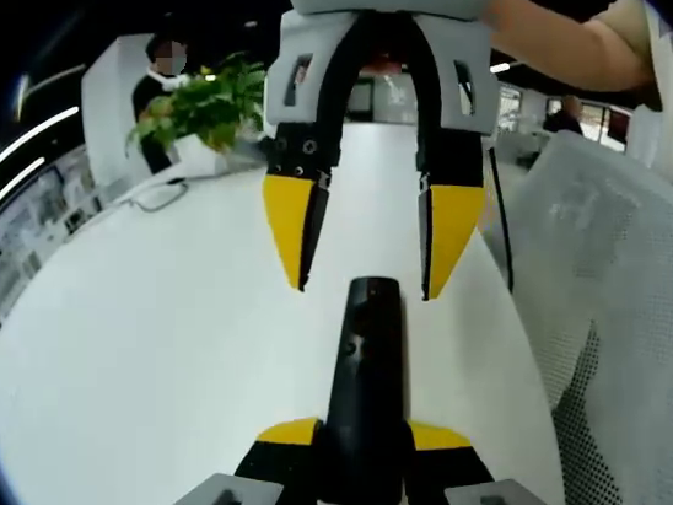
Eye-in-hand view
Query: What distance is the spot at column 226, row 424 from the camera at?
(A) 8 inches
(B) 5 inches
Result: (B) 5 inches
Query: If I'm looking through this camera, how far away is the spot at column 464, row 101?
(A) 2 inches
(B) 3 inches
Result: (B) 3 inches
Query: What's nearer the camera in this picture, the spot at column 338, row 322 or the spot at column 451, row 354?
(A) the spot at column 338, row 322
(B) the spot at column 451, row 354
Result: (B) the spot at column 451, row 354
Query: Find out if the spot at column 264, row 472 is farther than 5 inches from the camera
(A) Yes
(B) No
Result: (B) No
